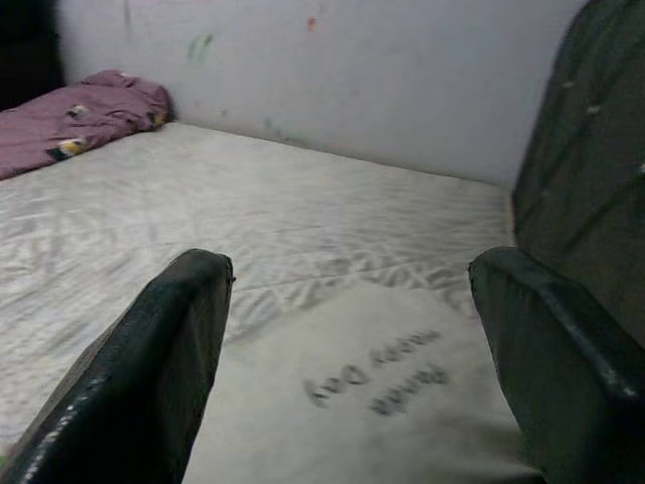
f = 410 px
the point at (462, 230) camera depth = 95.9 centimeters
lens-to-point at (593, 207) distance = 49.1 centimeters
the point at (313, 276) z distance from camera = 78.1 centimeters
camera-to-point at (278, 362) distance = 39.4 centimeters
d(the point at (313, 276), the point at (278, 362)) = 39.0 centimeters
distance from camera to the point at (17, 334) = 61.1 centimeters
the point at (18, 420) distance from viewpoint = 49.5 centimeters
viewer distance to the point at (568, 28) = 96.0 centimeters
